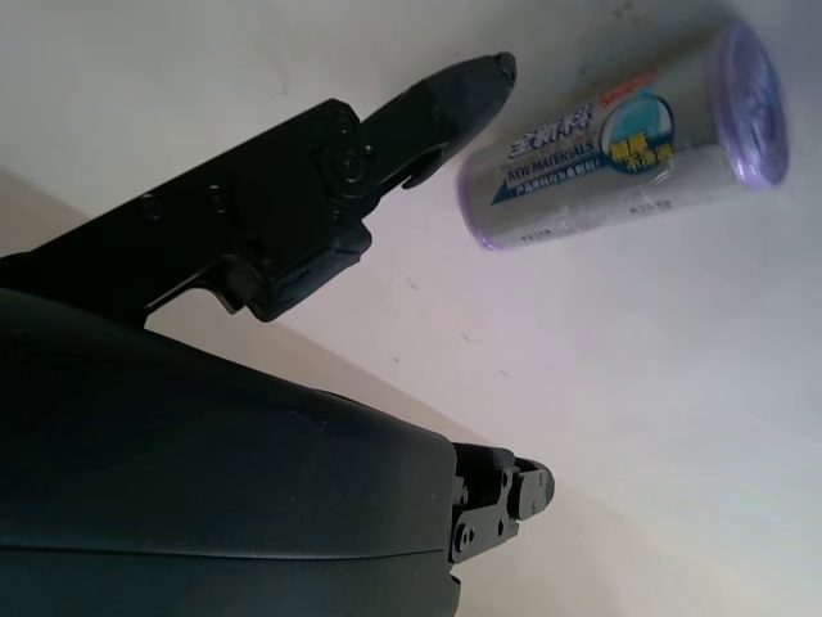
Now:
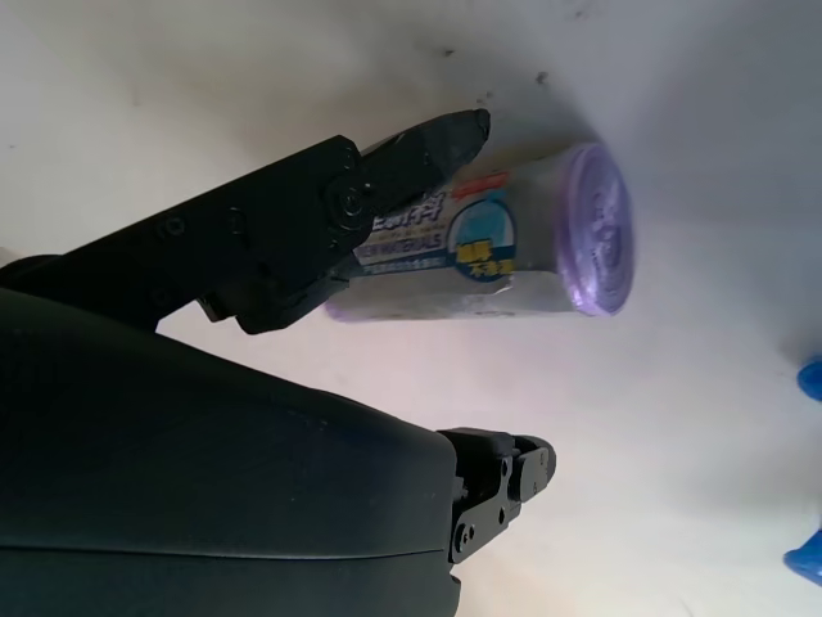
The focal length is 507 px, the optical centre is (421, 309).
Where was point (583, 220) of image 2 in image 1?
[740, 95]
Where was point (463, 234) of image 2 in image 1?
[616, 133]
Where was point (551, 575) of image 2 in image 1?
[687, 526]
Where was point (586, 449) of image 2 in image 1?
[729, 368]
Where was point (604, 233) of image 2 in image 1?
[757, 110]
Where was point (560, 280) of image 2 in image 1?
[723, 153]
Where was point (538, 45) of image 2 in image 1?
out of view
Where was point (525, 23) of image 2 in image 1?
out of view
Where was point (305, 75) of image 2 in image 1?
[447, 23]
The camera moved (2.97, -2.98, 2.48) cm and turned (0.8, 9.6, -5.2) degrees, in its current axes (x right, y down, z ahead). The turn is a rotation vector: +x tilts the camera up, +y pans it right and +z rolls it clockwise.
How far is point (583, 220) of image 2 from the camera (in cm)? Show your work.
In image 1: (740, 95)
Lens distortion: small
With the camera's turn undone = (740, 95) rotated by (-0.8, -9.6, 5.2) degrees = (646, 145)
Disparity in y = 145 - 220 = -75 px
Pixels from centre = 145 - 309 = -164 px
Depth = (focal length · move down - pixels from centre · move ahead) / disparity = (507 · (-2.98) - (-164) · 2.48) / (-75) = (-1510.86 - (-406.72)) / (-75) = -1104.14 / (-75) = 14.7 cm
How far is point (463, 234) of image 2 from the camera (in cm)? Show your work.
In image 1: (616, 133)
Lens distortion: small
With the camera's turn undone = (616, 133) rotated by (-0.8, -9.6, 5.2) degrees = (537, 163)
Disparity in x = 537 - 463 = 74 px
Pixels from centre = 537 - 421 = 116 px
Depth = (focal length · move right - pixels from centre · move ahead) / disparity = (507 · 2.97 - 116 · 2.48) / 74 = (1505.79 - 287.68) / 74 = 1218.11 / 74 = 16.5 cm
